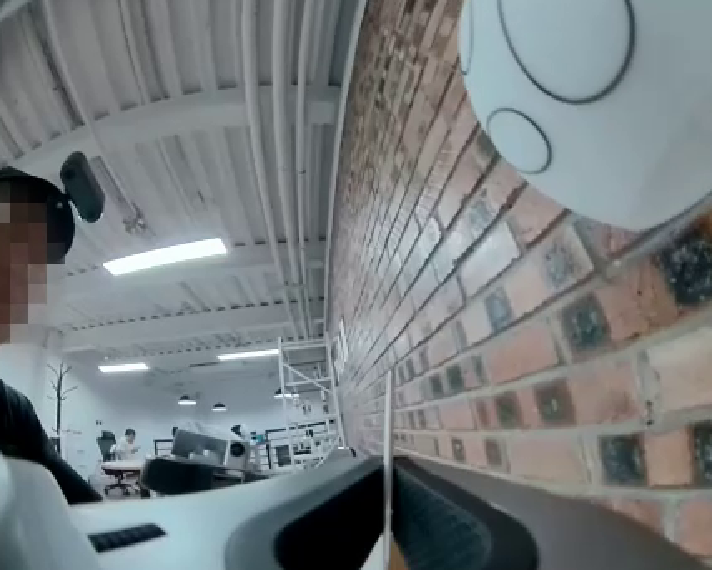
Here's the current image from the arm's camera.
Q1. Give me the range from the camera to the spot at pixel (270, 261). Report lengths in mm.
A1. Depth: 2881mm.

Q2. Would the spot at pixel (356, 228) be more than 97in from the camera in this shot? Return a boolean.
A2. False

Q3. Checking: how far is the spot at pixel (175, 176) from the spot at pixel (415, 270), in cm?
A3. About 243.1cm apart.

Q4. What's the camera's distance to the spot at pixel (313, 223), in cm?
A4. Approximately 279.6cm.

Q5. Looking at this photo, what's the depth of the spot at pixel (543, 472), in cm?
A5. Looks like 17.8cm.

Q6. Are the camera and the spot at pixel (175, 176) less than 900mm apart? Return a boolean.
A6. False

